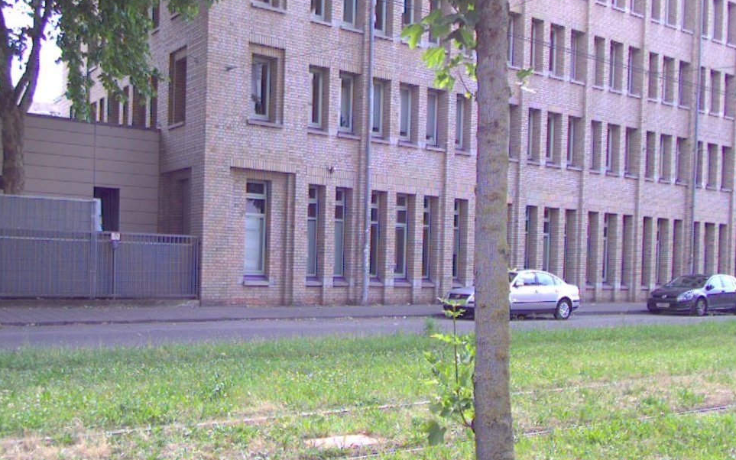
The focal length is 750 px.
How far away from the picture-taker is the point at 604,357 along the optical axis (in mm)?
11654

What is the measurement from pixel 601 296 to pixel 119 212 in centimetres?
1976

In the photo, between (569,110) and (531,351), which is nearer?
(531,351)

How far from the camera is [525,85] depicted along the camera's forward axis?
3.47 meters

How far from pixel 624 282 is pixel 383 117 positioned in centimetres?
1449

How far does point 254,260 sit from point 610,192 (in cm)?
1725

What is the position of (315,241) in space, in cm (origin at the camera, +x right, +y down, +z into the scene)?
(-170, 36, 2376)

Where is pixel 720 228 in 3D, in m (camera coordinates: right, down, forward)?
(16.58, -0.01, 38.80)

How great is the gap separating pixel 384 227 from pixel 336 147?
3150 mm

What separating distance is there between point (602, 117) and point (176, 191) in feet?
61.0

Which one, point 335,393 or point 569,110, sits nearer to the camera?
point 335,393

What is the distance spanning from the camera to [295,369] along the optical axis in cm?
865

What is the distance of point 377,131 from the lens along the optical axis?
25504 millimetres

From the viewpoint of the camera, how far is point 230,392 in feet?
24.1

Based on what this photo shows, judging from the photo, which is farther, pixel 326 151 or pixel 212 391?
pixel 326 151

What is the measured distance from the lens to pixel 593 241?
32.4 metres

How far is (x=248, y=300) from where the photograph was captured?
2164cm

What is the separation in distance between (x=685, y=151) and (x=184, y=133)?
80.4 ft

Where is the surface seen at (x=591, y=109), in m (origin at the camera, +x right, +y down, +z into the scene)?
(8.84, -4.62, 32.34)

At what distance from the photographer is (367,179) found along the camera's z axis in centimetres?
2485

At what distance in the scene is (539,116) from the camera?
30256 mm

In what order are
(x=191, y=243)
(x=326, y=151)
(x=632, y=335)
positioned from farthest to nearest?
(x=326, y=151) → (x=191, y=243) → (x=632, y=335)

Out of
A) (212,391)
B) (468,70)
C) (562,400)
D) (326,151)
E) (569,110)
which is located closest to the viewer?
(468,70)
